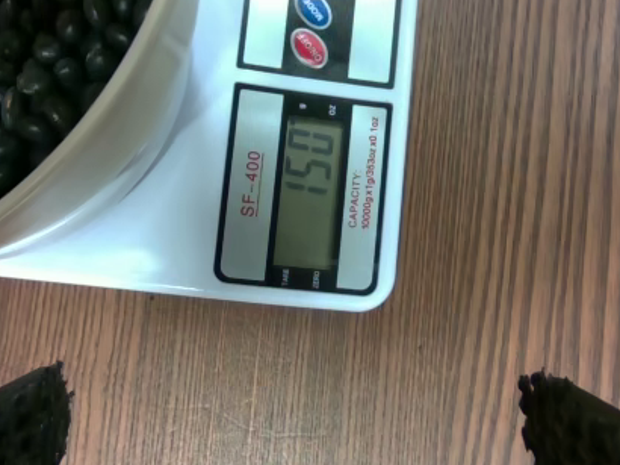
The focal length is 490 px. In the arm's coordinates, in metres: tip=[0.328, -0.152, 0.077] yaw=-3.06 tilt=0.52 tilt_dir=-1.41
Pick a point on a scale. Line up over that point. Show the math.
Scale: pixel (257, 217)
Spot straight below the gripper: (316, 330)
Error right in the image ≈ -0.019 m
Error up in the image ≈ 0.041 m
Image right, in the arm's axes = (cos(yaw), sin(yaw)) = (cos(-3.06), sin(-3.06)) = (-0.997, -0.082)
Image up, in the arm's axes = (-sin(yaw), cos(yaw)) = (0.082, -0.997)
Move = error right × image right + error up × image up = -0.019 × (-0.997, -0.082) + 0.041 × (0.082, -0.997) = (0.022, -0.039) m
New position = tip + move = (0.328, -0.152) + (0.022, -0.039) = (0.350, -0.191) m
Length of the move = √(0.022² + (-0.039)²) = 0.045 m
Already lined up (within 0.02 m)? 0.045 ≥ 0.02, so no
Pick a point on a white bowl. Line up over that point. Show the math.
White bowl: pixel (93, 168)
Spot straight below the gripper: (316, 330)
Error right in the image ≈ -0.044 m
Error up in the image ≈ 0.045 m
Image right, in the arm's axes = (cos(yaw), sin(yaw)) = (cos(-3.06), sin(-3.06)) = (-0.997, -0.082)
Image up, in the arm's axes = (-sin(yaw), cos(yaw)) = (0.082, -0.997)
Move = error right × image right + error up × image up = -0.044 × (-0.997, -0.082) + 0.045 × (0.082, -0.997) = (0.048, -0.041) m
New position = tip + move = (0.328, -0.152) + (0.048, -0.041) = (0.376, -0.193) m
Length of the move = √(0.048² + (-0.041)²) = 0.063 m
Already lined up (within 0.02 m)? 0.063 ≥ 0.02, so no
